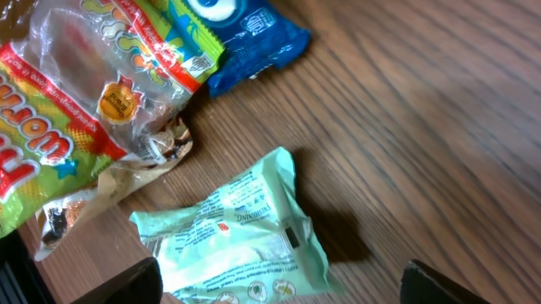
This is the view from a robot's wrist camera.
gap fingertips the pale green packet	65 mm.
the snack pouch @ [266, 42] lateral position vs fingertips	Left by 7 mm.
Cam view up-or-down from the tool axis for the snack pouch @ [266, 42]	Up.
